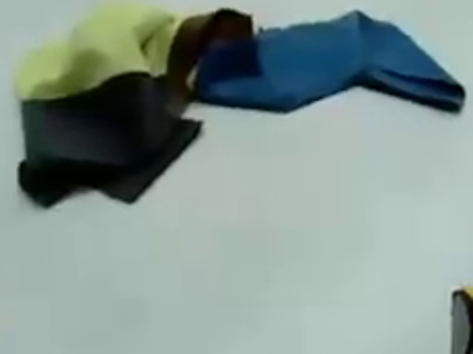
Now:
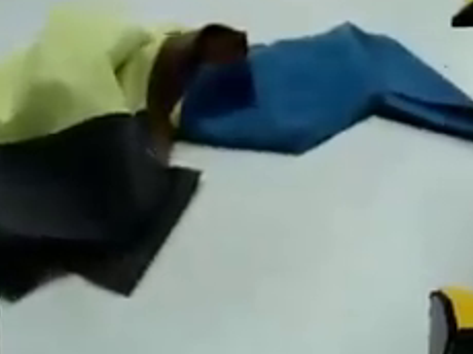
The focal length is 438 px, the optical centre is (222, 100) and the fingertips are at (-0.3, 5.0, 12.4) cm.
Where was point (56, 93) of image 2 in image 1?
[93, 58]
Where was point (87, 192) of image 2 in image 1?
[112, 132]
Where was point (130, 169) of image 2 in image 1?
[144, 116]
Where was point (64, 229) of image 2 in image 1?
[95, 156]
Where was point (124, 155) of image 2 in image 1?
[142, 106]
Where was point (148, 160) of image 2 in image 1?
[164, 112]
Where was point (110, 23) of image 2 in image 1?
[139, 6]
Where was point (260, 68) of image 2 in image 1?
[266, 46]
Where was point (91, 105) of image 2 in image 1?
[117, 66]
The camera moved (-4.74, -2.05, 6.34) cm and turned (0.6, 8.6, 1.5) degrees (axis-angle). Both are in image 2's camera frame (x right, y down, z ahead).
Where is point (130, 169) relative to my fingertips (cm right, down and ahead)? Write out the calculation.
Match in image 1: (144, 116)
Lens distortion: small
Without the rotation = (144, 116) rotated by (-0.6, -8.6, -1.5) degrees = (74, 124)
Shift in x = 74 - 130 = -56 px
Pixels from centre = 74 - 222 = -148 px
Depth = (focal length * move right - pixels from centre * move ahead) / shift = (438 * (-4.74) - (-148) * 6.34) / (-56) = (-2076.12 - (-938.32)) / (-56) = -1137.8 / (-56) = 20.3 cm
Right of the camera = (x - centre x) * depth / focal length = (130 - 222) * 20.3 / 438 = -4.3 cm
Down from the camera = (y - centre y) * depth / focal length = (169 - 100) * 20.3 / 438 = 3.2 cm
Offset = (right, down, depth) - fingertips = (-4.3, 3.2, 20.3) - (-0.3, 5.0, 12.4) = (-4.0, -1.8, 7.9) cm
Is that point where the fingertips would close? no
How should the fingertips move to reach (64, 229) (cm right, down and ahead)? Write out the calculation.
Match in image 1: (95, 156)
Lens distortion: too large to triangulate
Depth by eye ≈ 19.3 cm
Right of the camera ≈ -7.5 cm
Down from the camera ≈ 6.2 cm
Offset = (right, down, depth) - fingertips = (-7.5, 6.2, 19.3) - (-0.3, 5.0, 12.4) = (-7.2, 1.2, 6.9) cm
Is that point where the fingertips would close? no
